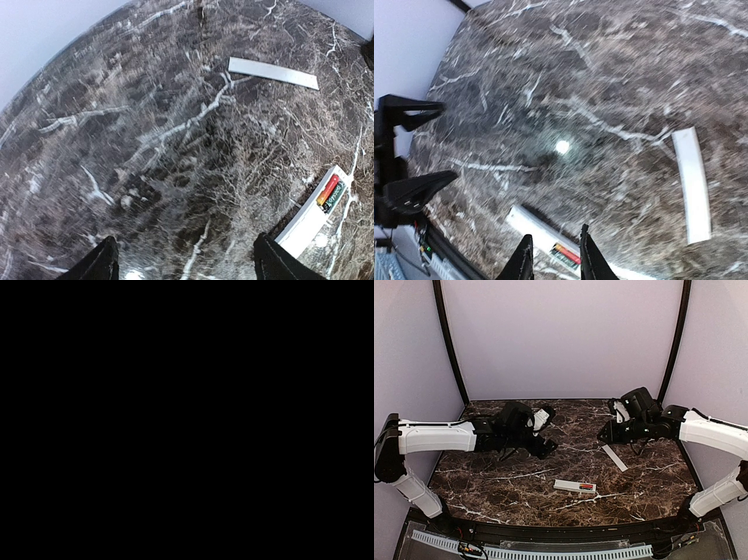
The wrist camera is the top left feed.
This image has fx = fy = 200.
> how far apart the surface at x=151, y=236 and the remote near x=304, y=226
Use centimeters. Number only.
16.6
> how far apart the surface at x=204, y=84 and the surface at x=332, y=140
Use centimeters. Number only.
20.1
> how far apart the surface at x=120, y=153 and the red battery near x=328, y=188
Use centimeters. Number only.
25.7
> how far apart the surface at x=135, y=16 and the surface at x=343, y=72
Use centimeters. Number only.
44.9
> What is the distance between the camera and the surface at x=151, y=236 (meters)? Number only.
0.203
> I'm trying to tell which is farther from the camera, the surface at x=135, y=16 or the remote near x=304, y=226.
surface at x=135, y=16
